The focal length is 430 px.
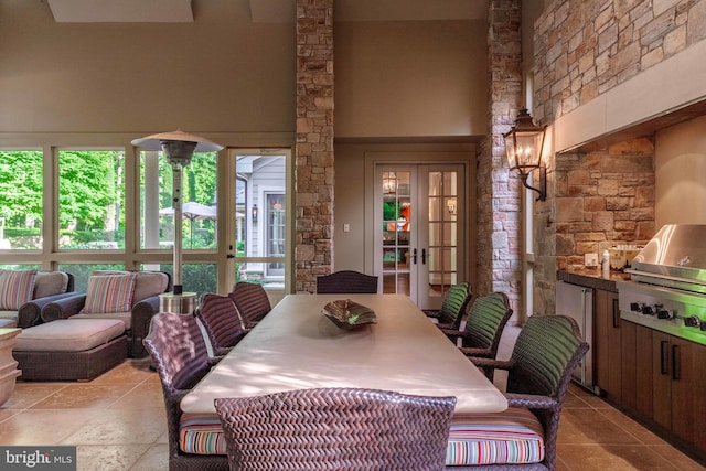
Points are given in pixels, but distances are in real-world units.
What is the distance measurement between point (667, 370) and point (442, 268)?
394cm

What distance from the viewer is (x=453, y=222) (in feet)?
20.9

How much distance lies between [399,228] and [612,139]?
3.44 meters

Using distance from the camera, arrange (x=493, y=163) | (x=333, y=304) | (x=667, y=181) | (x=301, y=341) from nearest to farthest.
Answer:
(x=301, y=341) < (x=333, y=304) < (x=667, y=181) < (x=493, y=163)

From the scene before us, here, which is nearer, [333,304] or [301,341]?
[301,341]

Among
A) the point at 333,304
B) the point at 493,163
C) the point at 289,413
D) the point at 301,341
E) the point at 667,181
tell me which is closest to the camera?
the point at 289,413

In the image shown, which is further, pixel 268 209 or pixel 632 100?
pixel 268 209

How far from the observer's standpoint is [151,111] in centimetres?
577

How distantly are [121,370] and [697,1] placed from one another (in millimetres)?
4901

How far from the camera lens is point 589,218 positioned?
3.63 m

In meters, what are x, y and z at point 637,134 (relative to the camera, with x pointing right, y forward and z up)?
(2.06, 3.16, 0.74)

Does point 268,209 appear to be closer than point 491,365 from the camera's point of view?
No

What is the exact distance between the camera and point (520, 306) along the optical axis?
557 cm

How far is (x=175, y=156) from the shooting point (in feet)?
12.6

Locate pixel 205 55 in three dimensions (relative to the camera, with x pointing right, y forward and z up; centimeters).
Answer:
(-195, 576, 238)

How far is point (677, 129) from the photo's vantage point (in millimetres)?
3209

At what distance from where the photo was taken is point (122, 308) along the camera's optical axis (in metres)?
4.47

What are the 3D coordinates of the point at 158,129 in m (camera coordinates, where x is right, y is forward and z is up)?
(-2.59, 5.78, 1.41)

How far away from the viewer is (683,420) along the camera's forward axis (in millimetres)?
2365

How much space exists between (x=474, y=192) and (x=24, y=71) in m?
6.29

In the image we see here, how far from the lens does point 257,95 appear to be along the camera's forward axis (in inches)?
227

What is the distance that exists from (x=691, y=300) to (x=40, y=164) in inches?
281

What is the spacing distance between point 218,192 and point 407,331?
446cm
